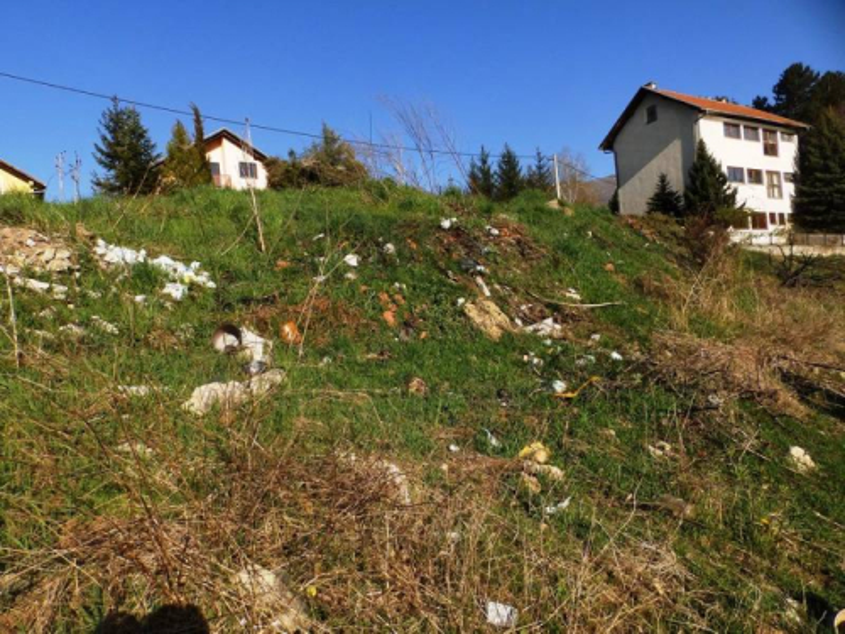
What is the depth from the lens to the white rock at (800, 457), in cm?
314.3
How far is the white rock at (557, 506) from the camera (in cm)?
236.5
